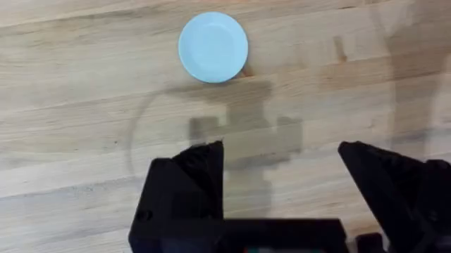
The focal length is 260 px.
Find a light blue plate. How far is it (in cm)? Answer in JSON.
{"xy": [213, 46], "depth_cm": 42.6}
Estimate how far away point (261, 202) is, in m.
0.459
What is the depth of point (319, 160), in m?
0.458
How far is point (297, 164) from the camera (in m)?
0.457
